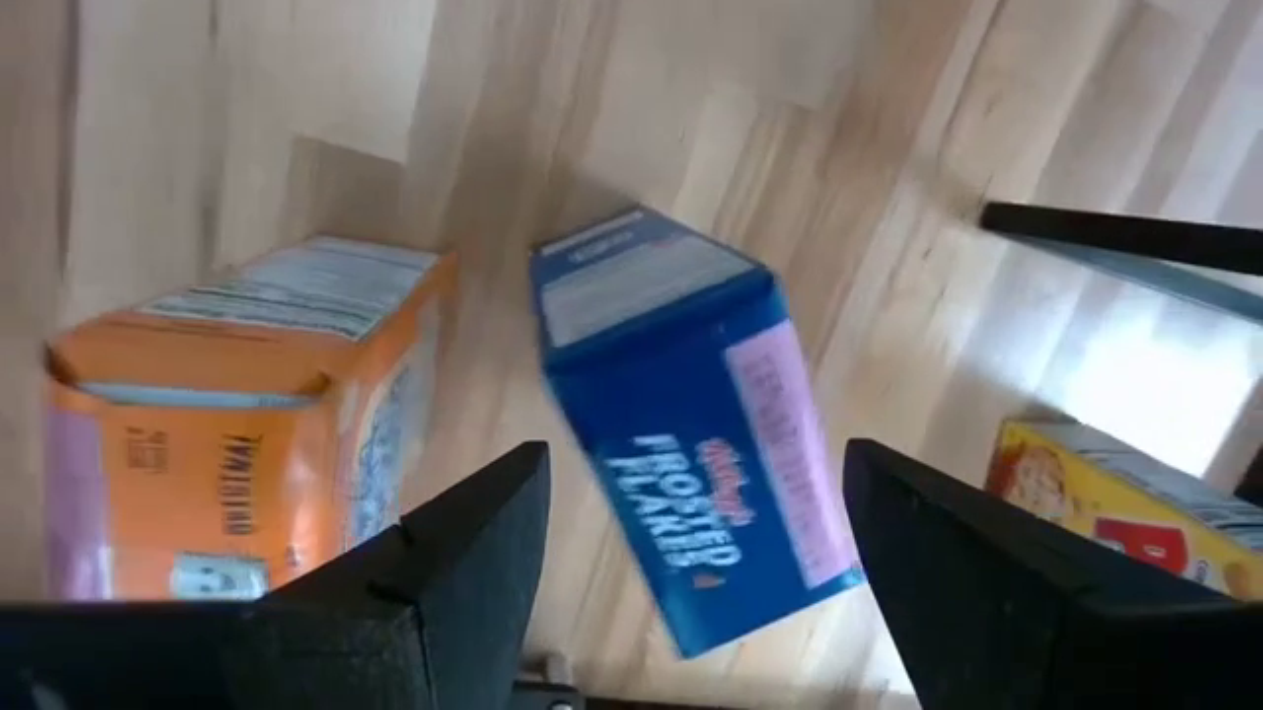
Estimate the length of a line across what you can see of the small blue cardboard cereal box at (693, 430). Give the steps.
True size ≈ 4.1 cm
Edge pixels: (587, 460), (812, 397)
Size in pixels = √((812 − 587)² + (460 − 397)²) = 234 px
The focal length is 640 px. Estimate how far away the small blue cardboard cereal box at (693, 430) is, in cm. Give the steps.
Depth = focal length × true size ÷ size in pixels = 640 × 4.1 ÷ 234 = 11.2 cm
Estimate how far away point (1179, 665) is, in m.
0.047
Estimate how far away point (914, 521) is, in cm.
8.2
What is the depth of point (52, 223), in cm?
18.8
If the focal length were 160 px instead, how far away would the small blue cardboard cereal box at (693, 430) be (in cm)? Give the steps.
Depth = focal length × true size ÷ size in pixels = 160 × 4.1 ÷ 234 = 2.8 cm
